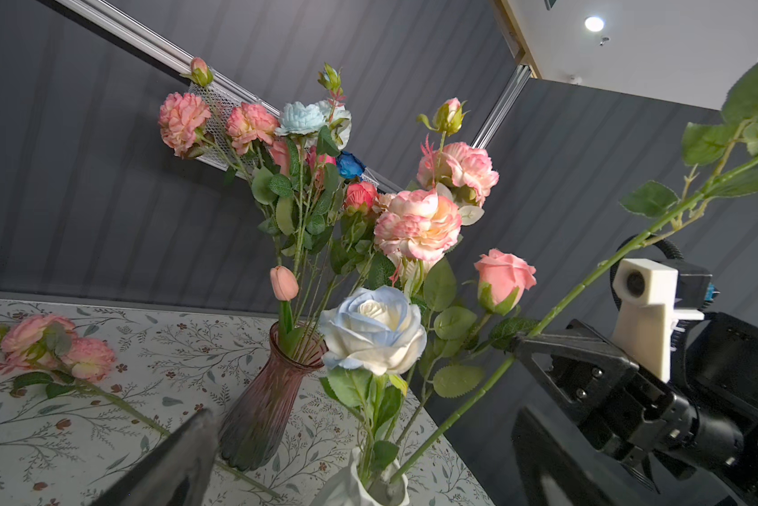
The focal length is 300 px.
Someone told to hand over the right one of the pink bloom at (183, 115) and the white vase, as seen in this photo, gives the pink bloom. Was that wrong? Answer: Yes.
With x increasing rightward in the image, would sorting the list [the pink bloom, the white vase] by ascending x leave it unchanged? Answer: Yes.
